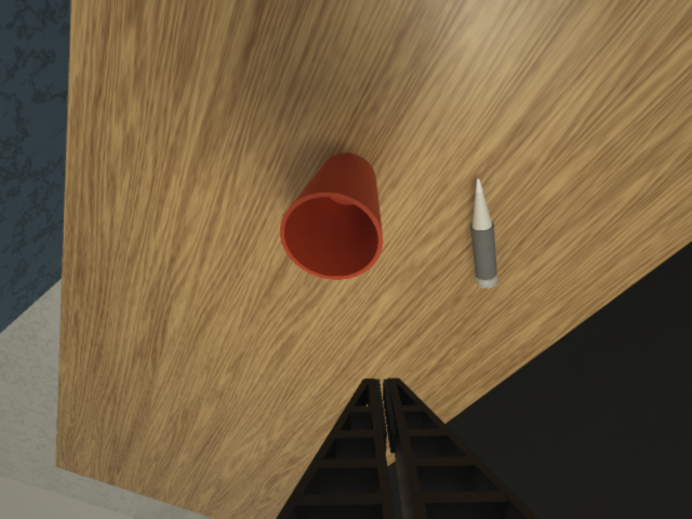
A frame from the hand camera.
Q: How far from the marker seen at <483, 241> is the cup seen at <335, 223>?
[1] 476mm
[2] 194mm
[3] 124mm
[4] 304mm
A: [3] 124mm
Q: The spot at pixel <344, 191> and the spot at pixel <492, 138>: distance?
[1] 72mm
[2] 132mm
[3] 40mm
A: [2] 132mm
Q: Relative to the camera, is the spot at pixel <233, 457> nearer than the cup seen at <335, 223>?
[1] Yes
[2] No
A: [2] No
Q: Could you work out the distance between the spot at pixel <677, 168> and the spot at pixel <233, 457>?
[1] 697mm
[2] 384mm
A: [1] 697mm
